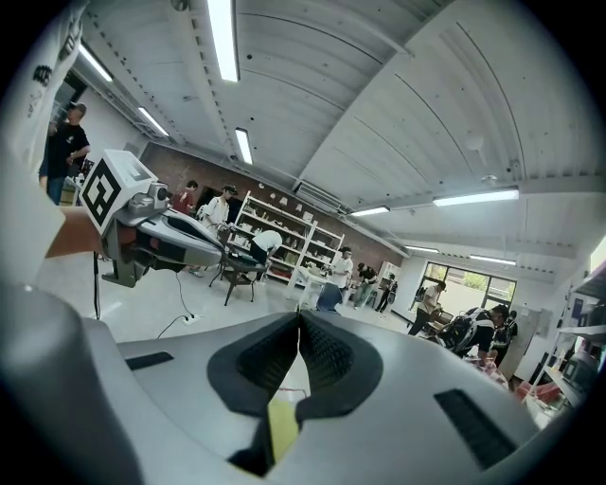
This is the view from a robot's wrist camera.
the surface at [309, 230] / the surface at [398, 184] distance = 2.48 m
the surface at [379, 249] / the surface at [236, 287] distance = 4.72 m
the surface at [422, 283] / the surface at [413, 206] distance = 3.61 m
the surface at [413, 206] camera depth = 2.19 m
